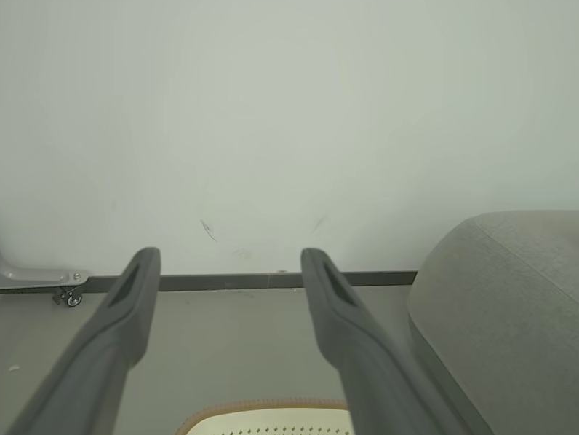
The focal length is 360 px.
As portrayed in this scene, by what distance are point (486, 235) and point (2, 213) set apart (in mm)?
988

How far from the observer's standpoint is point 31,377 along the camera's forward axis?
0.612m

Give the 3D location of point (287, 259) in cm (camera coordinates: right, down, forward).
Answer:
(-0.5, 11.3, 95.4)

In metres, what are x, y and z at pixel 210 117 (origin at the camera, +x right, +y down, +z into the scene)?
(-0.166, -0.211, 0.742)

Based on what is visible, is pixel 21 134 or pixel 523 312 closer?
pixel 523 312

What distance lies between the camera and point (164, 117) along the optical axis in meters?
0.720

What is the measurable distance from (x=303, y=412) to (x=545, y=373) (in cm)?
32.4

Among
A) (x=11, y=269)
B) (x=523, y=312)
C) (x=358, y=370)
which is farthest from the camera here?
(x=11, y=269)

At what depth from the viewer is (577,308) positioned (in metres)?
0.490

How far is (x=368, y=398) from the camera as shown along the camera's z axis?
6.6 centimetres

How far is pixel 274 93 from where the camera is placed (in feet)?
2.458

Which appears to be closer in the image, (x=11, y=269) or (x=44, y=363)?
(x=44, y=363)

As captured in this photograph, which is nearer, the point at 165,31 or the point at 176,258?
the point at 165,31

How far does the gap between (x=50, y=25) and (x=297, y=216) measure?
25.55 inches

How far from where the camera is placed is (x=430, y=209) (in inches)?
38.49

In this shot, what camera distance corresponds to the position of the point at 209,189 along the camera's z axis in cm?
81.3

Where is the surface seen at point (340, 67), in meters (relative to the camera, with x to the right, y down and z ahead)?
(0.102, -0.305, 0.753)

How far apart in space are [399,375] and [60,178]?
2.767ft

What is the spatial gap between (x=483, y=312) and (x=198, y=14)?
712 millimetres

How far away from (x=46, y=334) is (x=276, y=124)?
0.695 meters

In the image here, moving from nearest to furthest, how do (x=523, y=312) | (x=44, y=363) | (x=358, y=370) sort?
(x=358, y=370)
(x=523, y=312)
(x=44, y=363)

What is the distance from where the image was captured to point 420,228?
999 mm

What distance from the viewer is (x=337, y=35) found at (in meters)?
0.722
